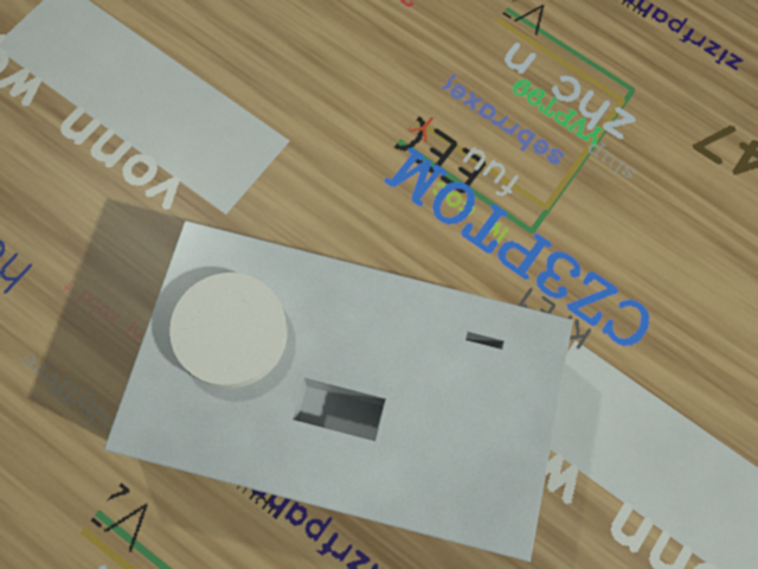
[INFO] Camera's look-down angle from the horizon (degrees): 73°
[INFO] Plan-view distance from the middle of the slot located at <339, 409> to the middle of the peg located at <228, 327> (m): 0.05 meters
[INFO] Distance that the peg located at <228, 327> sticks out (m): 0.01 meters
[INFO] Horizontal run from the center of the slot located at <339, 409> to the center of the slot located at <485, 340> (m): 0.07 meters
